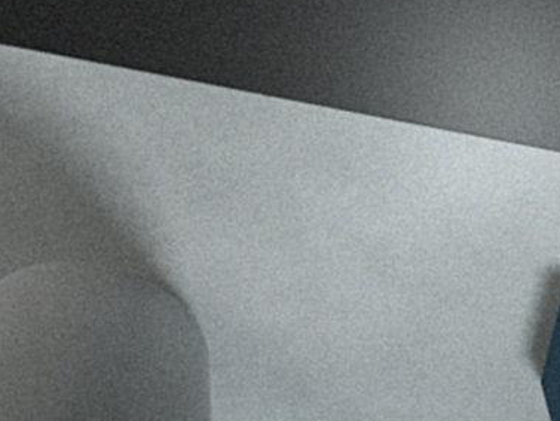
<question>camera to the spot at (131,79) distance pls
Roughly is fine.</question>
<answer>190 mm.</answer>
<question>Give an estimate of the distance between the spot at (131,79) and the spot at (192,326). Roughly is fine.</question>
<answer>67 mm.</answer>
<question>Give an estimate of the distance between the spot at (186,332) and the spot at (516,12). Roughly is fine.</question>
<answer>110 mm.</answer>
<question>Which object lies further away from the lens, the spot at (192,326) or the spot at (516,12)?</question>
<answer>The spot at (192,326).</answer>
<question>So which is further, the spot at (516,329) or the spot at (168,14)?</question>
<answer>The spot at (516,329).</answer>
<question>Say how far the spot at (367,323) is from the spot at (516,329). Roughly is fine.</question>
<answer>40 mm.</answer>
